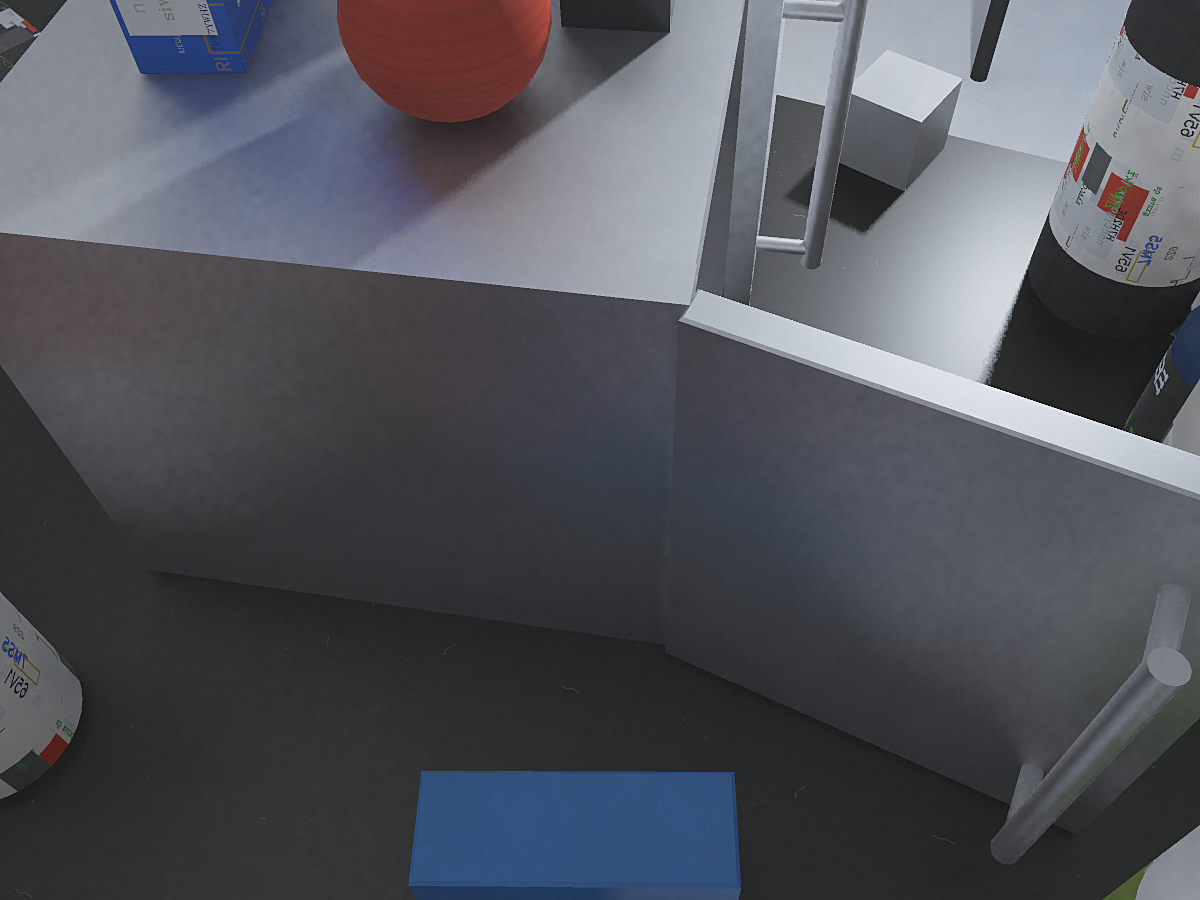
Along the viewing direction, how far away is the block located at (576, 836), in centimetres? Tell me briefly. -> Maybe 38.8 cm.
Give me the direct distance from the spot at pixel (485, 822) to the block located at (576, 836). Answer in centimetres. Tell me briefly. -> It's about 3.3 cm.
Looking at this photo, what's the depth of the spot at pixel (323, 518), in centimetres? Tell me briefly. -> The spot at pixel (323, 518) sits about 45.8 cm away.
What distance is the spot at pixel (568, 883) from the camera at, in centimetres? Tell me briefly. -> Depth: 37.9 cm.
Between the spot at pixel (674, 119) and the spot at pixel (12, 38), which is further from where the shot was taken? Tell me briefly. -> The spot at pixel (12, 38).
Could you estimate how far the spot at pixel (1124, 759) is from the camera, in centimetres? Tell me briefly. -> Maybe 38.2 cm.
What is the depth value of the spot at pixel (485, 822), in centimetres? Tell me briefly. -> About 39.2 cm from the camera.
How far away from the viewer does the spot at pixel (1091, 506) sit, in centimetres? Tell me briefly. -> Depth: 29.5 cm.
